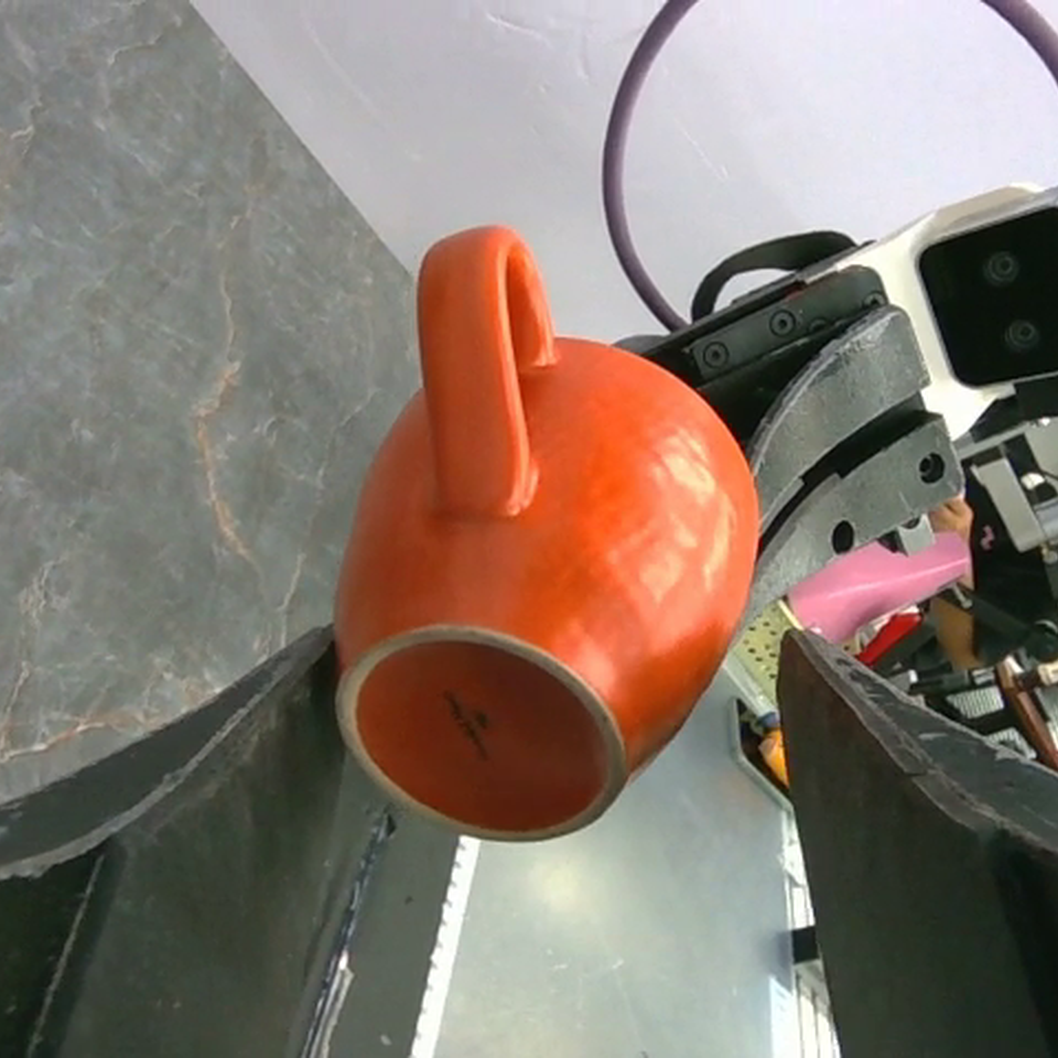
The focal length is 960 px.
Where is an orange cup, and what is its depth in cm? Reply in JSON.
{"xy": [552, 541], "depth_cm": 11.8}
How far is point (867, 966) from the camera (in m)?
0.101
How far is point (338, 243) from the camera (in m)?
0.659
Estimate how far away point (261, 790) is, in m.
0.100
